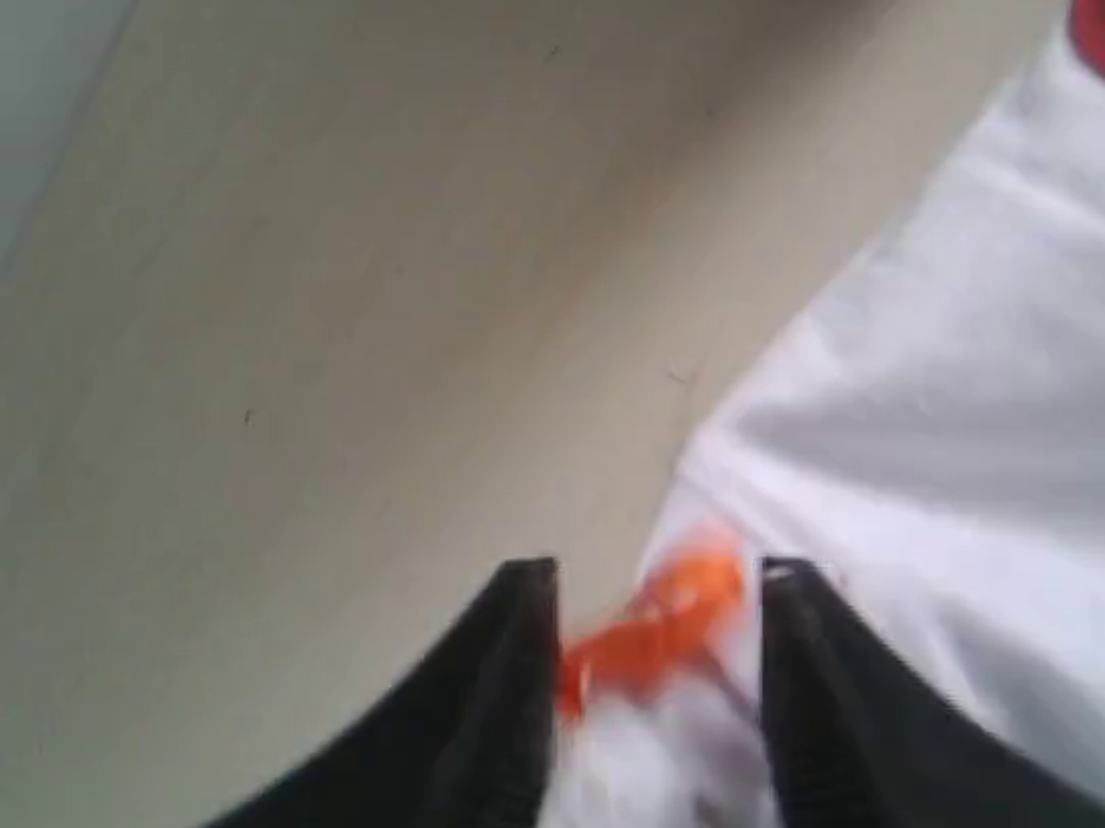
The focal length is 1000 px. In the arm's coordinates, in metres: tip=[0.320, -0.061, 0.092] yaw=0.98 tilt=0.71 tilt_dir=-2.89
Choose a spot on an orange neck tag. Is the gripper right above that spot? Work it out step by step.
Orange neck tag: at (657, 637)
Going straight down, the gripper lands at: (951, 552)
Error right in the picture ≈ -0.076 m
Error up in the picture ≈ -0.026 m
Picture right, in the arm's axes = (cos(yaw), sin(yaw)) = (cos(0.98), sin(0.98)) = (0.557, 0.830)
Picture up, in the arm's axes = (-sin(yaw), cos(yaw)) = (-0.830, 0.557)
Move = error right · picture right + error up · picture up = -0.076 · (0.557, 0.830) + (-0.026) · (-0.830, 0.557) = (-0.021, -0.078) m
Target = tip + move = (0.320, -0.061) + (-0.021, -0.078) = (0.299, -0.139) m
Length of the move = √((-0.021)² + (-0.078)²) = 0.081 m
Lined up (within 0.02 m)? 0.081 ≥ 0.02, so no
